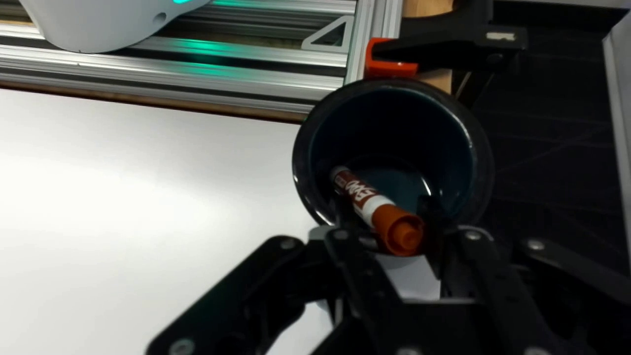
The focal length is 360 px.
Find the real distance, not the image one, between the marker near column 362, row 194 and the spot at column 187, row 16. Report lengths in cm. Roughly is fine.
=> Approx. 25 centimetres.
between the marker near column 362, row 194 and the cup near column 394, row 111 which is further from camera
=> The cup.
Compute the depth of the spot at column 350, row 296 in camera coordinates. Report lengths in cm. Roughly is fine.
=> Approx. 9 centimetres.
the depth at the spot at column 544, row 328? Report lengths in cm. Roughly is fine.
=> Approx. 8 centimetres.
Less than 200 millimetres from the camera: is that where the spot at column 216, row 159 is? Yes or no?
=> No.
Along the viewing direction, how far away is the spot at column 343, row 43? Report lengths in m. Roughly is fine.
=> Approx. 0.29 metres.
